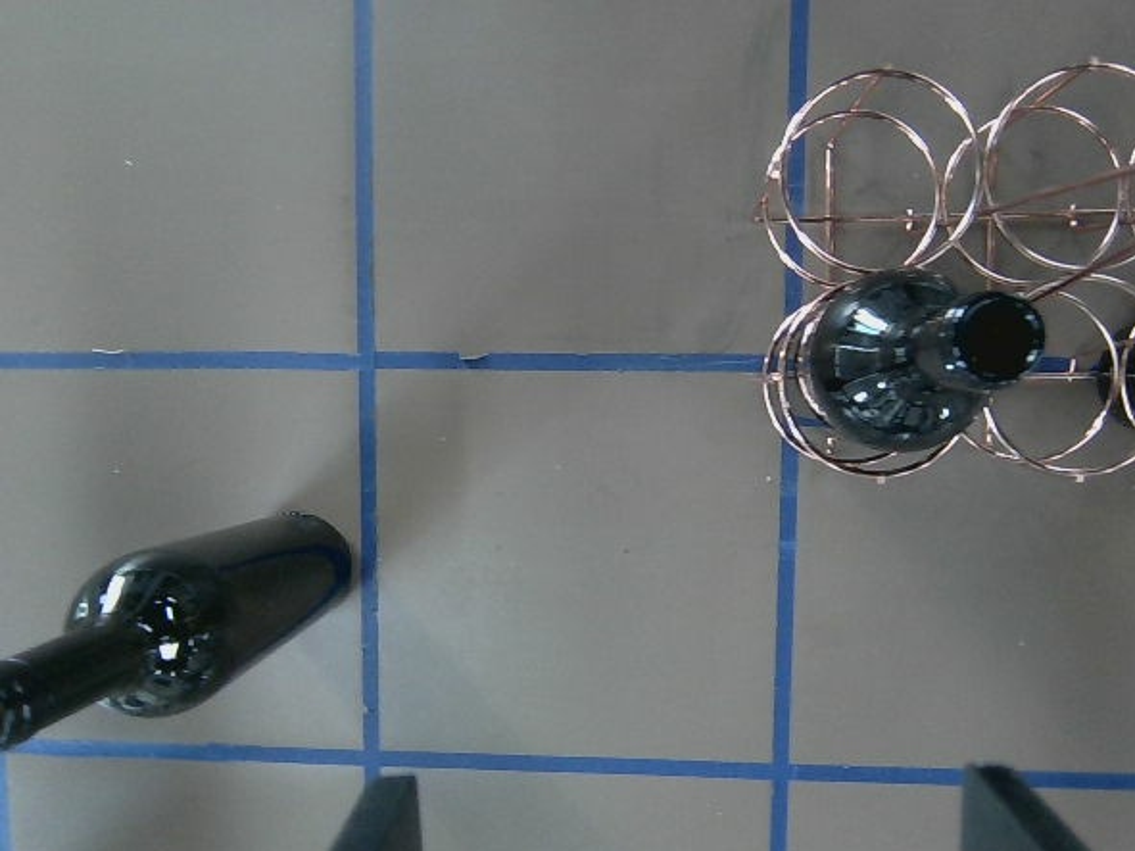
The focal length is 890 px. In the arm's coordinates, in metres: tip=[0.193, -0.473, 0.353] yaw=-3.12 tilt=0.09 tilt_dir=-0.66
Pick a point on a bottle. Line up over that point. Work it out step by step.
Bottle: pixel (173, 619)
Where the gripper would land: (684, 538)
Gap right in the image: about -0.207 m
Gap up in the image: about -0.011 m
Image right, in the arm's axes = (cos(yaw), sin(yaw)) = (cos(-3.12), sin(-3.12)) = (-1.000, -0.022)
Image up, in the arm's axes = (-sin(yaw), cos(yaw)) = (0.022, -1.000)
Move = gap right * image right + gap up * image up = -0.207 * (-1.000, -0.022) + (-0.011) * (0.022, -1.000) = (0.207, 0.016) m
Goal = tip + move = (0.193, -0.473) + (0.207, 0.016) = (0.400, -0.457) m
Length of the move = sqrt(0.207^2 + 0.016^2) = 0.208 m
Already lined up (within 0.02 m)? 0.208 >= 0.02, so no
